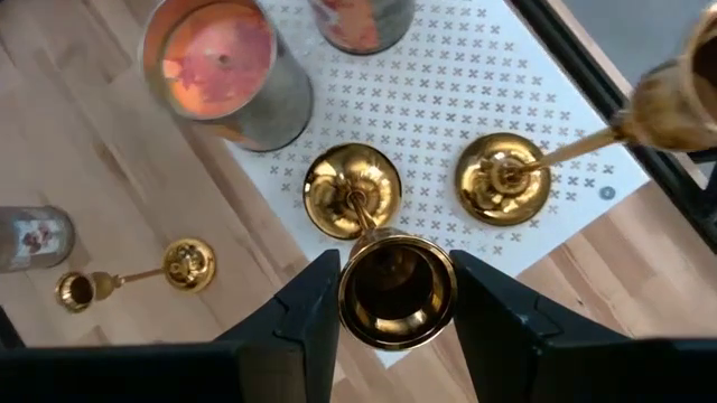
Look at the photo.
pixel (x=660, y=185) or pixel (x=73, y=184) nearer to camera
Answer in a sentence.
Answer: The nearer to the camera, of pixel (x=660, y=185) and pixel (x=73, y=184), is pixel (x=660, y=185).
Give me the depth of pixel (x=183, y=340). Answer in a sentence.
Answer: The z-distance from the camera to pixel (x=183, y=340) is 43.3 cm.
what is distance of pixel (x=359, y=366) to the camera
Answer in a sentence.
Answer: The distance between the camera and pixel (x=359, y=366) comes out to 41.4 cm.
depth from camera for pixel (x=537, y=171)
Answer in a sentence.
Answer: The image puts pixel (x=537, y=171) at a depth of 24.1 cm.
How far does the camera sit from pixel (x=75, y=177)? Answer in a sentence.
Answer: From the lens, pixel (x=75, y=177) is about 45.4 cm away.
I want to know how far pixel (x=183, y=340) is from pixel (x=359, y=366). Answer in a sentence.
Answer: distance from pixel (x=183, y=340) to pixel (x=359, y=366) is roughly 21.4 cm
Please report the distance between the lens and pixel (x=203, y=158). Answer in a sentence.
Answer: The camera is separated from pixel (x=203, y=158) by 44.0 cm.
